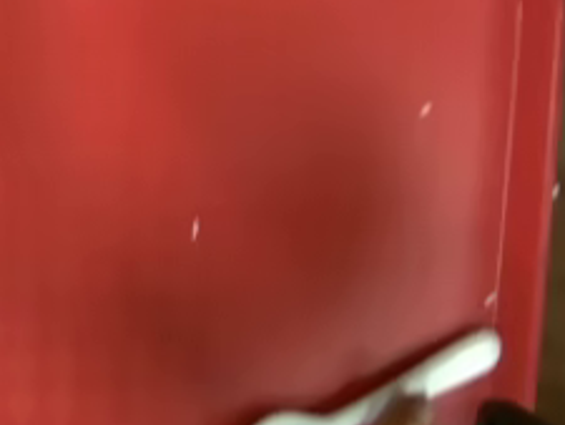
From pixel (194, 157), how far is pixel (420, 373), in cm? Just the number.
15.2
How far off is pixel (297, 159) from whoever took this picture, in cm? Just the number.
38.1
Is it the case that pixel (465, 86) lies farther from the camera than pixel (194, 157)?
yes
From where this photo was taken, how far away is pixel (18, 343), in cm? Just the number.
33.0
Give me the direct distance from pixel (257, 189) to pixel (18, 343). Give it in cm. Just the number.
12.4
